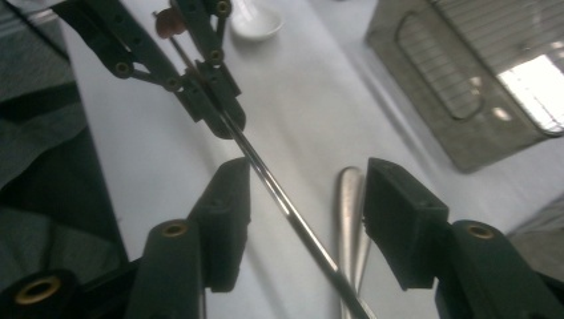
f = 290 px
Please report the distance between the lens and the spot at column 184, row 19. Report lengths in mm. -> 134
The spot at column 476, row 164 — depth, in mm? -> 204
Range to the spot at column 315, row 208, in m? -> 0.211
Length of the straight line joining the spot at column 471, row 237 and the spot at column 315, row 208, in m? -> 0.151
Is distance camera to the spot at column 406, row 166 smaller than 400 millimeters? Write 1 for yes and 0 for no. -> 1
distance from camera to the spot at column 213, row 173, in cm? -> 21.7
